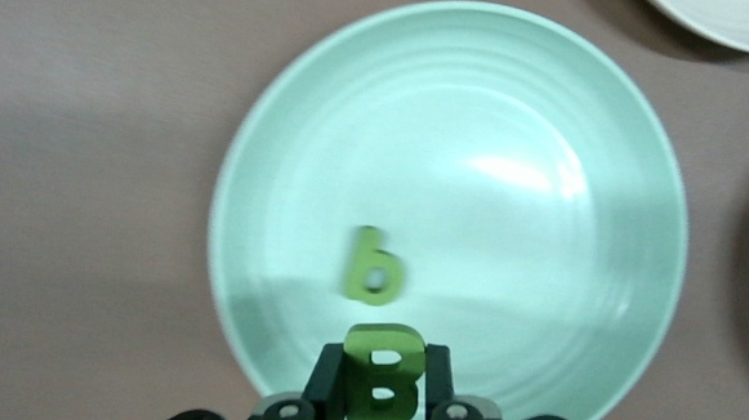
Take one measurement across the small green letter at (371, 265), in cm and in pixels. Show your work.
Physical size ≈ 2.4 cm
Opposite edges: (350, 260), (403, 274)
Size in the image = √((403 - 350)² + (274 - 260)²) = 55 px
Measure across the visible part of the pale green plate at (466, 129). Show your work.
Physical size ≈ 19.4 cm
Opposite edges: (220, 177), (686, 240)
Size in the image = √((686 - 220)² + (240 - 177)²) = 470 px
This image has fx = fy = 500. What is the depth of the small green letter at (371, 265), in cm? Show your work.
Depth = focal length · physical size / size in the image = 500 · 2.4 / 55 = 21.8 cm
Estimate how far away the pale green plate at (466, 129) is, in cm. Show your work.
Depth = focal length · physical size / size in the image = 500 · 19.4 / 470 = 20.6 cm
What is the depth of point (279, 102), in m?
0.191
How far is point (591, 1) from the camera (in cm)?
22.7
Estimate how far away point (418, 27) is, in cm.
19.8
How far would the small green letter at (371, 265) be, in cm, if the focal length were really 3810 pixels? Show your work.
Depth = focal length · physical size / size in the image = 3810 · 2.4 / 55 = 166.3 cm
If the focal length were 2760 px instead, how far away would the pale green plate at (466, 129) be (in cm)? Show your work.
Depth = focal length · physical size / size in the image = 2760 · 19.4 / 470 = 113.9 cm
